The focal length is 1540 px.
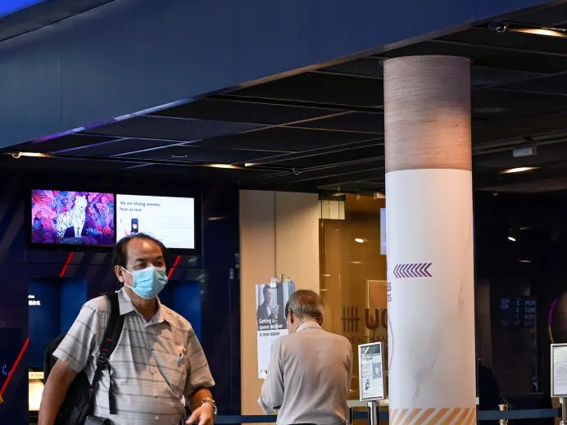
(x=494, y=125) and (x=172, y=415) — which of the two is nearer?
(x=172, y=415)

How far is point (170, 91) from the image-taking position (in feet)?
29.5

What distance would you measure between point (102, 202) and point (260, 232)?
1.40m

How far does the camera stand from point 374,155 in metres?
11.6

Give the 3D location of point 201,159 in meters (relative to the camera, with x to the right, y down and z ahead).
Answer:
(-0.63, -0.41, 11.85)

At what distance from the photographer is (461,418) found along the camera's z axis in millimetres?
7760

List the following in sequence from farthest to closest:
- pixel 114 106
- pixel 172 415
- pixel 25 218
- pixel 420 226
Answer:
1. pixel 25 218
2. pixel 114 106
3. pixel 420 226
4. pixel 172 415

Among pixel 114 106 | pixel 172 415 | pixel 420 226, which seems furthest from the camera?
pixel 114 106

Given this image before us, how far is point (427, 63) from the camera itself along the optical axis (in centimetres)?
788

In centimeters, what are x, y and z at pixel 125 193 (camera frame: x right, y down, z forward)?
(-128, -15, 1259)

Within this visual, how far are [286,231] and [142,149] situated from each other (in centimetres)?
224

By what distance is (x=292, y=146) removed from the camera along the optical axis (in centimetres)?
1118

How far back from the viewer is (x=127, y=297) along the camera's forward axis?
6.12 metres

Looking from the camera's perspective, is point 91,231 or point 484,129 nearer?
point 484,129

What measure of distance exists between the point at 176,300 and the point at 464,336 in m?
5.34

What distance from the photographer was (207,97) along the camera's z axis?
9.02 m

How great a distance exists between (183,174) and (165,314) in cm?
630

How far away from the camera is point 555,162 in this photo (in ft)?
38.7

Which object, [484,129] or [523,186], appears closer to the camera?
[484,129]

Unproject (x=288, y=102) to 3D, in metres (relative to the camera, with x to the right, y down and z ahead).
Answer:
(0.03, -0.67, 9.41)

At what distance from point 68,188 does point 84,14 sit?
2.84 meters

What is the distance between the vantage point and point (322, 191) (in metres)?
13.3

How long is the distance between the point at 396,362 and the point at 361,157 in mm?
4108
